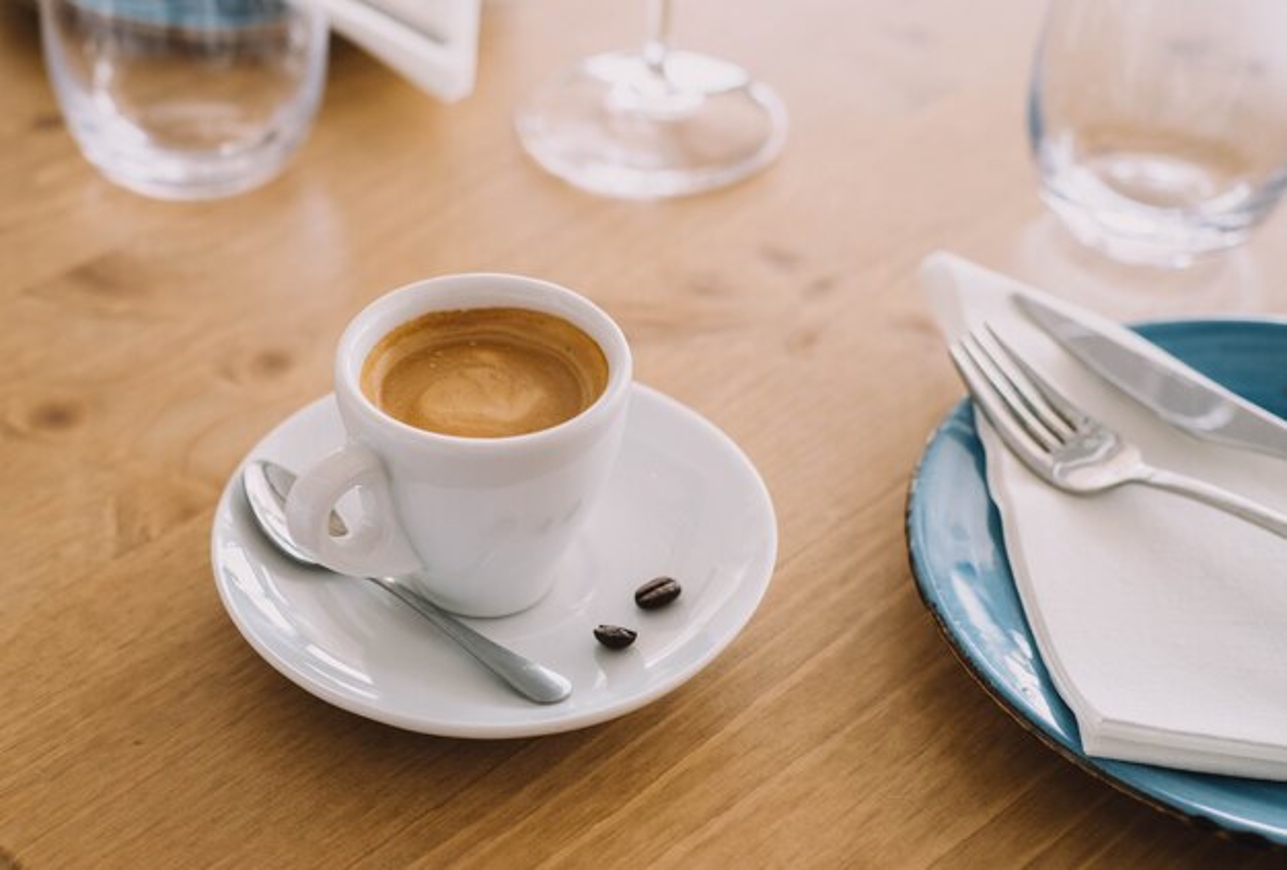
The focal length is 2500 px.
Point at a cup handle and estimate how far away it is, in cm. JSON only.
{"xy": [362, 533], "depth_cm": 53.4}
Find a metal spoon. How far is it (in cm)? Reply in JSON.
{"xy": [488, 653], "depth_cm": 53.0}
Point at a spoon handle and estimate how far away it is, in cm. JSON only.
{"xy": [486, 648], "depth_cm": 53.1}
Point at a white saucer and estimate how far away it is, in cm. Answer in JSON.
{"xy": [597, 583], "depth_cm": 56.1}
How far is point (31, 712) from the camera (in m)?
0.534
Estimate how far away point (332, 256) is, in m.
0.697
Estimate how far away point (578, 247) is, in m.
0.708
